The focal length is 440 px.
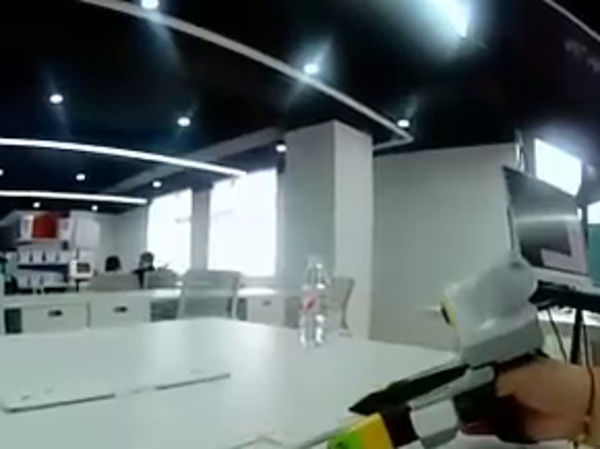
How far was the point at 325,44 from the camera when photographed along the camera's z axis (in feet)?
11.00

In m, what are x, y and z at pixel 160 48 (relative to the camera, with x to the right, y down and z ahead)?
(-1.090, -1.526, 3.338)

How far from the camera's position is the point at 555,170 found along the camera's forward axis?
1.02 metres

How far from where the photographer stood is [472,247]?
15.825 ft

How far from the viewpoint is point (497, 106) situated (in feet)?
13.24

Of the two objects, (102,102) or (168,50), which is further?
(102,102)

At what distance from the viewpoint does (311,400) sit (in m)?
0.45

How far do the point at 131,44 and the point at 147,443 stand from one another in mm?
3574

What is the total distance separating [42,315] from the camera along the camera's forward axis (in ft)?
6.55

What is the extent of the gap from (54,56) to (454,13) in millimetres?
3056

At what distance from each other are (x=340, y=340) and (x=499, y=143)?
471.2 cm

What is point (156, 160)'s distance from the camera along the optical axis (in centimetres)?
573.9

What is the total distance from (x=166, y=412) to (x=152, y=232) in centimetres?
595.2

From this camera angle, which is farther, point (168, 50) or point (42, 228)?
point (42, 228)

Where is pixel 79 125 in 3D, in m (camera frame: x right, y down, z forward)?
(-2.421, -1.262, 4.487)

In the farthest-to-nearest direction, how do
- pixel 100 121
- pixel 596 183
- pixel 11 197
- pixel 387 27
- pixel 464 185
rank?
pixel 11 197 → pixel 464 185 → pixel 100 121 → pixel 387 27 → pixel 596 183

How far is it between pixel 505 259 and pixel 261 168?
5.83 meters

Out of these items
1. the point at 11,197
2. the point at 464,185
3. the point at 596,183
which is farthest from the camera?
the point at 11,197

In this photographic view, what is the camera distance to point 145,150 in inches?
215.77

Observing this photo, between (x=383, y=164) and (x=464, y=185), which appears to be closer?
(x=464, y=185)

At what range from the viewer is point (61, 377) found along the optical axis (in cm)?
49.0

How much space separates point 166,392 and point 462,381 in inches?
13.06

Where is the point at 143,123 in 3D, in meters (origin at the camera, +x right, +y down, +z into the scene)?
(-1.715, -1.227, 4.712)
